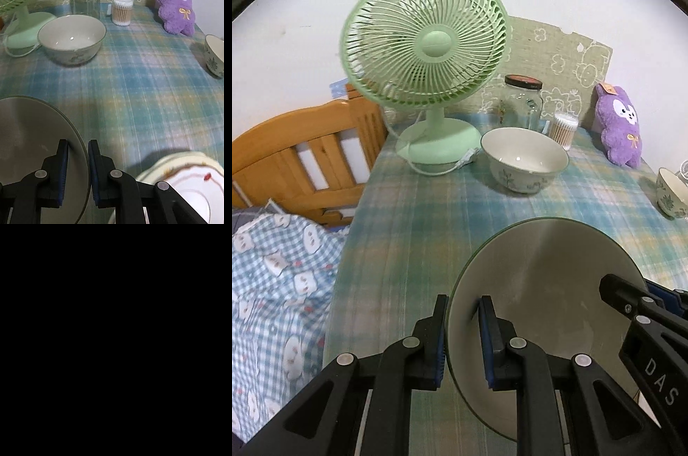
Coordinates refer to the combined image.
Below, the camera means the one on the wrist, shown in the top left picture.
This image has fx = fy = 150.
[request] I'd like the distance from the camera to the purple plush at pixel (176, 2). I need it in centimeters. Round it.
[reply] Its depth is about 33 centimeters.
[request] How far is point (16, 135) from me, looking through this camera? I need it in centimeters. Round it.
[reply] 13 centimeters, roughly.
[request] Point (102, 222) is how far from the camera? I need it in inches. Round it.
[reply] About 7 inches from the camera.
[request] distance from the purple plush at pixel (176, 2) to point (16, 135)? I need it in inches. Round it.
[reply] My estimate is 19 inches.
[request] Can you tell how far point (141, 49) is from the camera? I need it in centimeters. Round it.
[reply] Somewhere near 33 centimeters.
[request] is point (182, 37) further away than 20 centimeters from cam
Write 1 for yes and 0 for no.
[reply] 1
